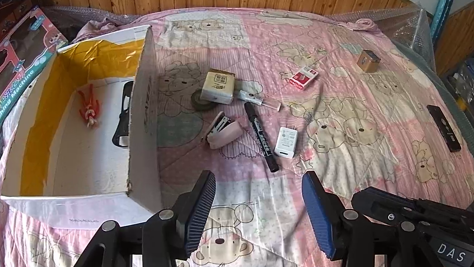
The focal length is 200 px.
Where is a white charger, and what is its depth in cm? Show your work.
Pixel: (286, 143)
Edges: (282, 157), (289, 128)
Apparent span = sqrt((289 - 282)^2 + (157 - 128)^2) = 30 px
Real span: about 4.7 cm
Distance = focal length * real span / apparent span = 200 * 4.7 / 30 = 31.3 cm
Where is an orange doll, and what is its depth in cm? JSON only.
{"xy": [89, 109], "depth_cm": 28.9}
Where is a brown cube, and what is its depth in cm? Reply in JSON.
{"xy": [368, 60], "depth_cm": 50.1}
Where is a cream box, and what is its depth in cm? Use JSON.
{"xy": [218, 86], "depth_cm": 34.8}
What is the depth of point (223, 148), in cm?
31.2
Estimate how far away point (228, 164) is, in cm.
29.4
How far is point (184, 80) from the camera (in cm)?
39.4
